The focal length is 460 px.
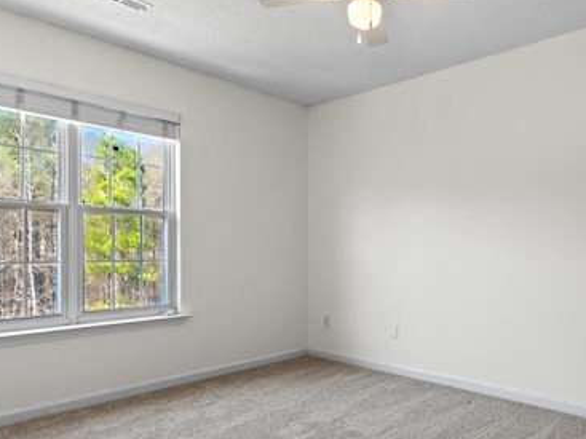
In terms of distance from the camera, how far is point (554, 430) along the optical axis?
253 centimetres

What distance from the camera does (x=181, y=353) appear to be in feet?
12.8

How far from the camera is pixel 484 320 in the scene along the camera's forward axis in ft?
10.9

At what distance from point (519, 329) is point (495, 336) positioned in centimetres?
20

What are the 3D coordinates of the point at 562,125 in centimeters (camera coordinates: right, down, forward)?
(188, -66, 298)

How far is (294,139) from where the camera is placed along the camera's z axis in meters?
4.81

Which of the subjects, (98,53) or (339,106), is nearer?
(98,53)

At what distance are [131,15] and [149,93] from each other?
0.74m

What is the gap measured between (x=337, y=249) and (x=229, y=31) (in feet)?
7.12

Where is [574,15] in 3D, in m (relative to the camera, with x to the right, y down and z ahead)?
(1.78, -1.29, 2.74)

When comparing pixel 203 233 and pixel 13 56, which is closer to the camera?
pixel 13 56

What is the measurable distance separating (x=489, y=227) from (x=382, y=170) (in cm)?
120

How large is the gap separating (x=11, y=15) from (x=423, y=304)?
3484 millimetres

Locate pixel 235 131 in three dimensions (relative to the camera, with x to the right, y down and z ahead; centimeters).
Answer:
(-47, -77, 436)

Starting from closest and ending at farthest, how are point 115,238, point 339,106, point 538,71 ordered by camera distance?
point 538,71
point 115,238
point 339,106

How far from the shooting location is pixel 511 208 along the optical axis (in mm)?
3227

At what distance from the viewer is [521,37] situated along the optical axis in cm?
310

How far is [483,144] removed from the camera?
11.3ft

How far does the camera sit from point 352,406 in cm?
315

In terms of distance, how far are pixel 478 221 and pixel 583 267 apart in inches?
33.7

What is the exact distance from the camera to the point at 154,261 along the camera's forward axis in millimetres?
3941

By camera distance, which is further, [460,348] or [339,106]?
[339,106]

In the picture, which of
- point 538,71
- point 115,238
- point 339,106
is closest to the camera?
point 538,71
